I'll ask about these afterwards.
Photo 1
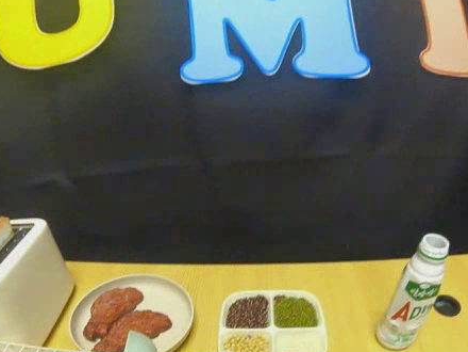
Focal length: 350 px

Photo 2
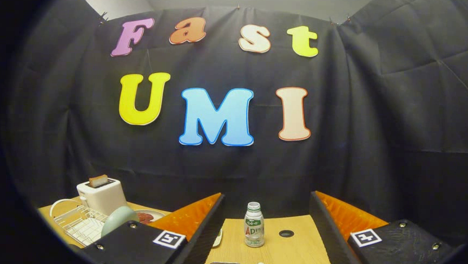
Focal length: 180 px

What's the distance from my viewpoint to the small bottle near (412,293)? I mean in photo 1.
About 0.369 m.
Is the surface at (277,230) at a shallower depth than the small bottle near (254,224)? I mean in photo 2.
no
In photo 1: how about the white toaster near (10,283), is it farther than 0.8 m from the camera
no
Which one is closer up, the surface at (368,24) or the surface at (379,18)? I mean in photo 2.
The surface at (379,18).
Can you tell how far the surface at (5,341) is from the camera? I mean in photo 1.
Around 0.348 m.
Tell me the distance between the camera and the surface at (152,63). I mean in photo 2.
Depth: 0.838 m.
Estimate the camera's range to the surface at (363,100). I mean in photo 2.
Estimated at 0.690 m.
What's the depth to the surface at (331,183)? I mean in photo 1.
Roughly 0.694 m from the viewpoint.
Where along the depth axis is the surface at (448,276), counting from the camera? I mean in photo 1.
I'd say 0.563 m.
